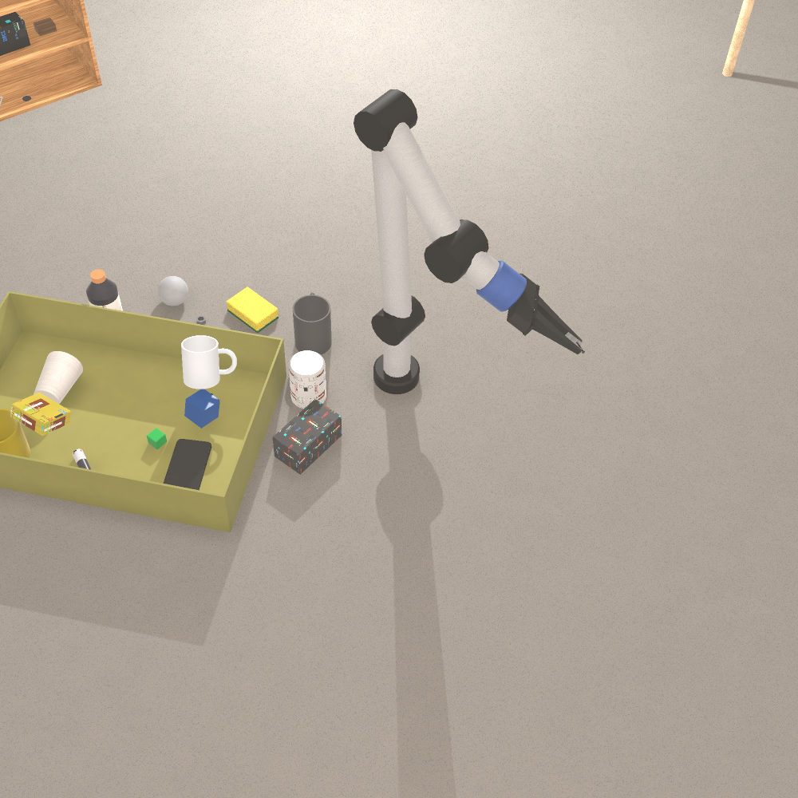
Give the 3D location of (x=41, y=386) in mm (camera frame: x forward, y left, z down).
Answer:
(2222, 723, -25)

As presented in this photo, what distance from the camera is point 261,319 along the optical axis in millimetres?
2405

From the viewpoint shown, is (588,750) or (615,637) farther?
(615,637)

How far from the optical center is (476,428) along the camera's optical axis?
226.9cm

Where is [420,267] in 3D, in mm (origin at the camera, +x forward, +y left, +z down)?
(2565, -51, -307)

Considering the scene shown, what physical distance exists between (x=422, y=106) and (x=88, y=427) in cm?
130.7

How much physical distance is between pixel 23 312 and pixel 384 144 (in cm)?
96.5

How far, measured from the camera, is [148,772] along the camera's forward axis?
1.80 m

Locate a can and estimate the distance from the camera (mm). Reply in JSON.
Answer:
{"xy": [307, 378], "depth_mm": 2207}

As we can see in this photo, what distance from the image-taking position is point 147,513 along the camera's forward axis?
6.912 feet

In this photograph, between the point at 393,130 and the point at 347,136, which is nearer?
the point at 393,130

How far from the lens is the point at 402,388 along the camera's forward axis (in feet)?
7.56

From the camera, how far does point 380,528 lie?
211.0 centimetres

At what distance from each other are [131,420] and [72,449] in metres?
0.13

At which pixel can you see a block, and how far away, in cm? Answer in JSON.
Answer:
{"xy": [156, 438], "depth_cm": 219.6}

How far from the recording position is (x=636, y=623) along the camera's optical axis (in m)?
2.00

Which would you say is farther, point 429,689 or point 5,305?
point 5,305

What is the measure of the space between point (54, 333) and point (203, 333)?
1.176 ft

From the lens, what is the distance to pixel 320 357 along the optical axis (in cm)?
223.6
